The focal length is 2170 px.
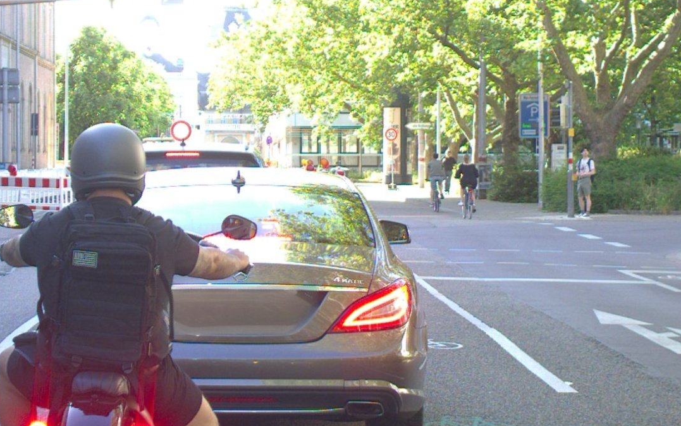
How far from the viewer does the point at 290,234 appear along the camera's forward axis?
33.4 ft

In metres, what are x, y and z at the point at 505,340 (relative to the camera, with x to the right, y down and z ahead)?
(1.37, 1.05, 18.13)

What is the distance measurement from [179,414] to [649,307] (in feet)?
51.7

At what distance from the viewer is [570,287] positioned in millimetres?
25777

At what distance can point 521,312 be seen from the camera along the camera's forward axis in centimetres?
2131

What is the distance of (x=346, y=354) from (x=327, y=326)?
0.15 metres

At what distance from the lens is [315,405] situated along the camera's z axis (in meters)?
9.88

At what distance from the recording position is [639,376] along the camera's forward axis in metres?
15.3

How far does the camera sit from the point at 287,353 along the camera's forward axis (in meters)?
9.96

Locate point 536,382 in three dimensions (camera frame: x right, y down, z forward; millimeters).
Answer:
(1325, 1138, 14727)

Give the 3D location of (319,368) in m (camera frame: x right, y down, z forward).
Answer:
(-0.10, 0.71, 9.91)

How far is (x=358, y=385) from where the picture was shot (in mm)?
9924

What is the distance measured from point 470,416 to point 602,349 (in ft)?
16.2

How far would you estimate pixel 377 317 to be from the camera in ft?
33.2

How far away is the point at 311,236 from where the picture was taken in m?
10.8

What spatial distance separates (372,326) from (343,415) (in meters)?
0.43

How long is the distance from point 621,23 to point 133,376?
53352mm
